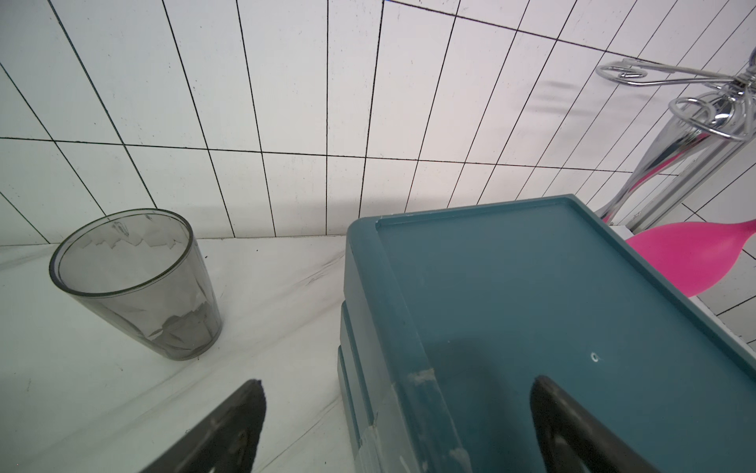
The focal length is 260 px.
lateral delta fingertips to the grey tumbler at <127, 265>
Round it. Left 9 inches
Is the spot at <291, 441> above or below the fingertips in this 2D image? Below
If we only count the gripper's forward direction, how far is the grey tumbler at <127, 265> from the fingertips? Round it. Around 5 inches
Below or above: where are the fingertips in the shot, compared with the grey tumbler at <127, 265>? Below
